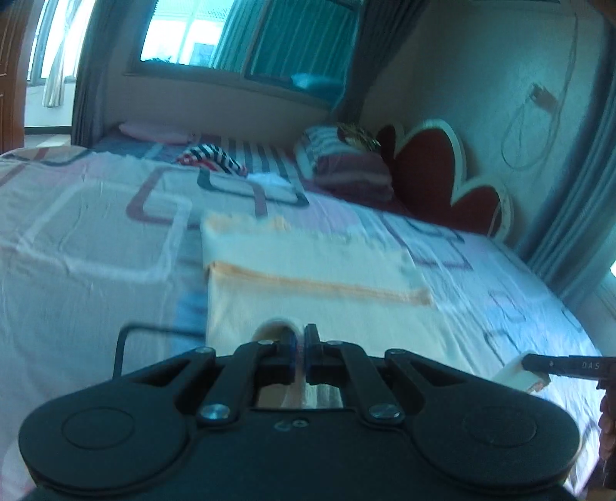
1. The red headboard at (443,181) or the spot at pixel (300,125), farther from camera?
The spot at pixel (300,125)
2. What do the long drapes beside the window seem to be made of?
Fabric
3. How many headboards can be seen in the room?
Just one
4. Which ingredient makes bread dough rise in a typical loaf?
Yeast
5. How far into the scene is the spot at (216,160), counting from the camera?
1.04 m
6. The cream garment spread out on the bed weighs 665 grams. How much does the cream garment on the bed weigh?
The cream garment weighs 665 grams.
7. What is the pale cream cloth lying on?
It is lying on the bed, on top of the patterned bedsheet.
